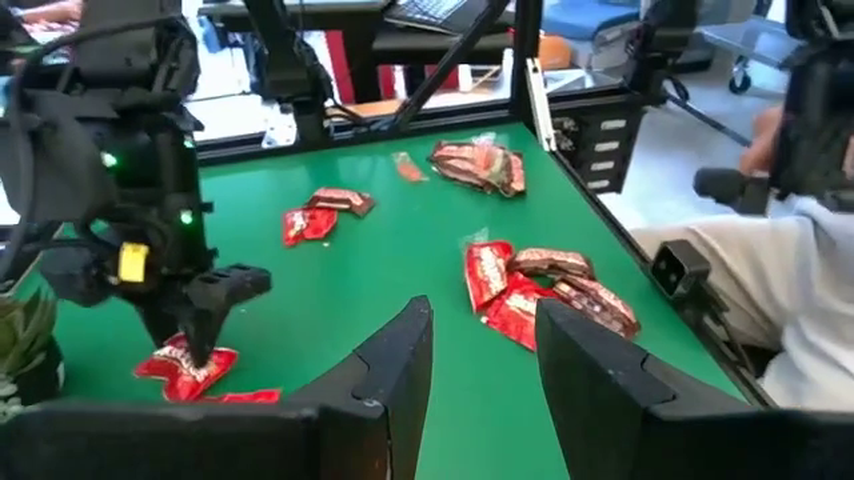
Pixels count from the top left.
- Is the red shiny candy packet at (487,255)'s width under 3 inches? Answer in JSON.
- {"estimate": true}
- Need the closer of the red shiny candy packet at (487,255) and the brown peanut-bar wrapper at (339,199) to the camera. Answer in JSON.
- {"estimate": "red shiny candy packet"}
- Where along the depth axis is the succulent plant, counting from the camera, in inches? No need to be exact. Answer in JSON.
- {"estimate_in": 14}
